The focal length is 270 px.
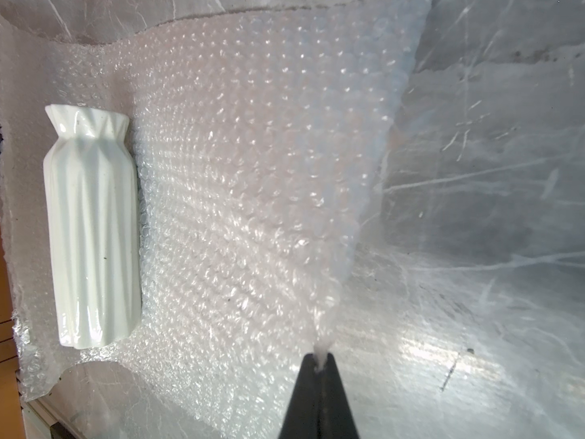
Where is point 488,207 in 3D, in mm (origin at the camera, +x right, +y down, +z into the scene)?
(84, -5, 107)

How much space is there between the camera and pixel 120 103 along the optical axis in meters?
0.260

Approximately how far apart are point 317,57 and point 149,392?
0.330m

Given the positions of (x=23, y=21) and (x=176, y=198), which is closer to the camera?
(x=176, y=198)

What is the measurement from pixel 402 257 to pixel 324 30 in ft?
0.376

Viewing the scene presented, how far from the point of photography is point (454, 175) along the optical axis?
0.114 m

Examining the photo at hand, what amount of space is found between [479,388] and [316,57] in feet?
0.553

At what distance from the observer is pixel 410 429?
0.457ft

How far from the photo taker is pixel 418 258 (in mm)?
127

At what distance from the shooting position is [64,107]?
0.735 feet

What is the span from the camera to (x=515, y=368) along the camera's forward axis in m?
0.109

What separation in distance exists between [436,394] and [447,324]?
0.035 m

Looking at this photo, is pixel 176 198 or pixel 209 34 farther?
pixel 176 198

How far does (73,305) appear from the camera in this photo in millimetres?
244

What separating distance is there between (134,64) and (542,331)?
316 millimetres

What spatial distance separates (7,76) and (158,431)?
500 mm

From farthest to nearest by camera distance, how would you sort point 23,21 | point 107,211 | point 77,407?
1. point 77,407
2. point 23,21
3. point 107,211

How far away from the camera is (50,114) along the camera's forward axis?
22.9 cm

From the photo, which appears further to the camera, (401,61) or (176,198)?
(176,198)

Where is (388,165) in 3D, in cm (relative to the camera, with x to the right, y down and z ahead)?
(4.8, -2.5, 13.0)

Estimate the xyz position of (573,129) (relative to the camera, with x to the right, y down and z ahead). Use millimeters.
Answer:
(103, -31, 89)

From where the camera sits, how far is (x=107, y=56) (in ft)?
0.872

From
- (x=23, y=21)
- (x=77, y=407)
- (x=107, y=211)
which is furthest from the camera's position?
(x=77, y=407)
